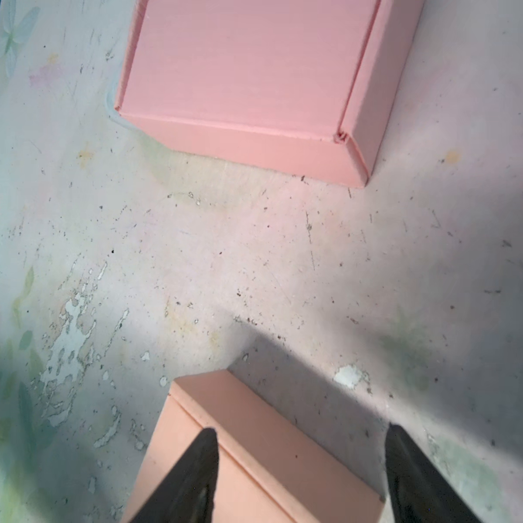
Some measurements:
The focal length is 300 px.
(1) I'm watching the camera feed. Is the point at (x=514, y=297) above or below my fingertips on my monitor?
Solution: Above.
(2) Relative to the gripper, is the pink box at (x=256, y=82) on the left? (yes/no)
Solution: Yes.
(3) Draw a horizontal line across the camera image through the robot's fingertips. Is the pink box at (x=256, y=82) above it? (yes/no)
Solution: Yes.
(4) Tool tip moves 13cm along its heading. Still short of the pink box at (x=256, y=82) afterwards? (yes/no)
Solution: No.
